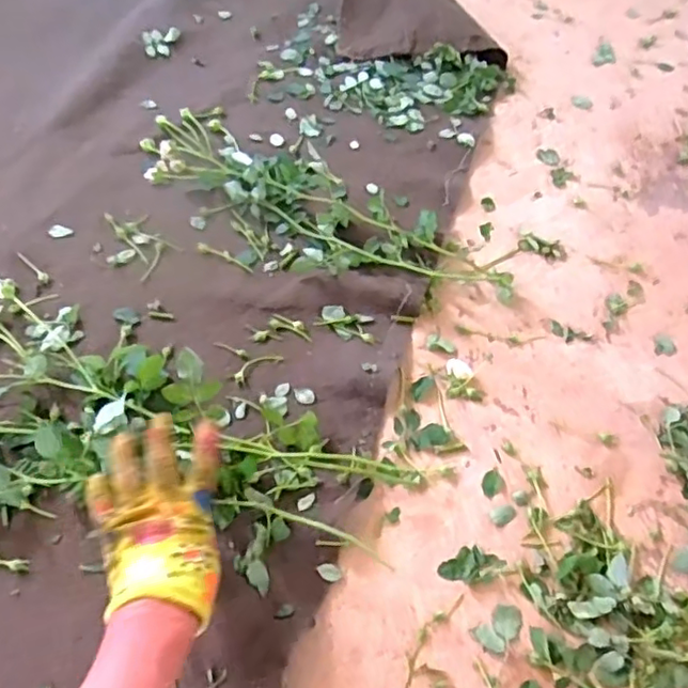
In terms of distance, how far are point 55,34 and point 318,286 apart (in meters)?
0.606

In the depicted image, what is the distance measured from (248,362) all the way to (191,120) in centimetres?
36.9

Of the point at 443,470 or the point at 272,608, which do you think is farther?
the point at 443,470

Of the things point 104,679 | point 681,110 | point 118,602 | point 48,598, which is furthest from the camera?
point 681,110

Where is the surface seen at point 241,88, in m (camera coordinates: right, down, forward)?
(-0.143, -0.358, 0.922)

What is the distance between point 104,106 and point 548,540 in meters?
0.777

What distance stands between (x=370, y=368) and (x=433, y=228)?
0.653ft

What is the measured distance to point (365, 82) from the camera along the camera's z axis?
93.2 centimetres

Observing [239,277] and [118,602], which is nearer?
[118,602]

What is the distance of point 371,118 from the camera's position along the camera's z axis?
90.1cm

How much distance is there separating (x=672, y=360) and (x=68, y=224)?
0.716 metres

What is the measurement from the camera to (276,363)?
701 mm

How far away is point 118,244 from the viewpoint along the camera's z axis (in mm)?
781

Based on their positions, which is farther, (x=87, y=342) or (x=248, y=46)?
(x=248, y=46)

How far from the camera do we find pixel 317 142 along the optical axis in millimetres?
875

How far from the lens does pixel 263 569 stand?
0.586m

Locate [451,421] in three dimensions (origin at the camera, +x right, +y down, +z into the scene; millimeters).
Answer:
(111, 80, 681)

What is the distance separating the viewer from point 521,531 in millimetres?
619

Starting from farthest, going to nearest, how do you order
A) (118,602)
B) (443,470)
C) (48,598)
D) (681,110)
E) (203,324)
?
(681,110), (203,324), (443,470), (48,598), (118,602)

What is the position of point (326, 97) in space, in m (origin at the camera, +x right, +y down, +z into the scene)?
(-0.025, -0.344, 0.920)

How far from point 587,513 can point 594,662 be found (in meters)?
0.130

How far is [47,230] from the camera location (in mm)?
787

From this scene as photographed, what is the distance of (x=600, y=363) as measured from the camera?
2.375 ft
